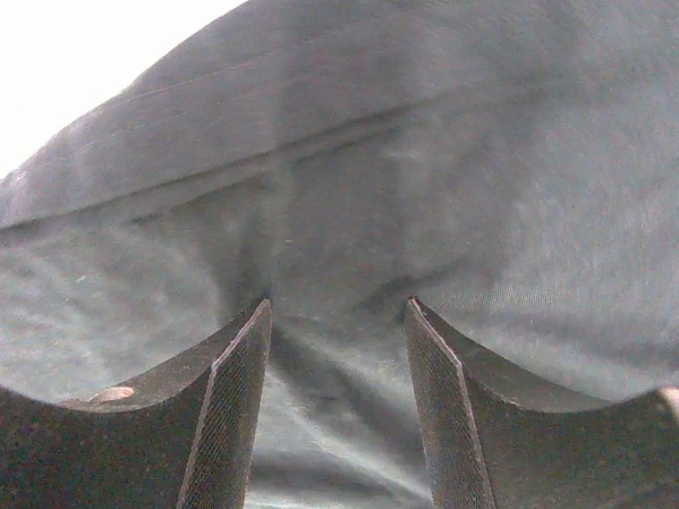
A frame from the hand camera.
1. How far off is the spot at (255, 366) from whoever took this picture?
12.3 centimetres
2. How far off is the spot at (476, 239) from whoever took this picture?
13.0 centimetres
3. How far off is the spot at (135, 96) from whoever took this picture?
11.5 centimetres
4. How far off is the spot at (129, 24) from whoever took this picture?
10.5 centimetres
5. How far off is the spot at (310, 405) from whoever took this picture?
16.2 centimetres
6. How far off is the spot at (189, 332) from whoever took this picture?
15.4 centimetres
